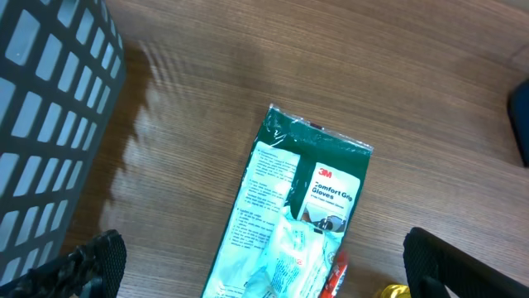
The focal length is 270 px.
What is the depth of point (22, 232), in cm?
18.3
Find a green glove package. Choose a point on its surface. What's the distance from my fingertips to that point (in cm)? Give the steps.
Where the fingertips would meet: pixel (262, 244), depth ~ 9.5 cm
Green glove package: pixel (303, 176), depth ~ 30.0 cm
Ahead = object depth - fingertip depth = 30.0 - 9.5 = 20.5 cm
Right of the fingertips ~ 4.4 cm
Down from the fingertips ~ -0.3 cm
Distance = sqrt(ahead**2 + right**2 + down**2) = sqrt(20.5**2 + 4.4**2 + (-0.3)**2) = 21.0 cm
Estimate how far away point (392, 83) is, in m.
0.349
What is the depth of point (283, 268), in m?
0.263
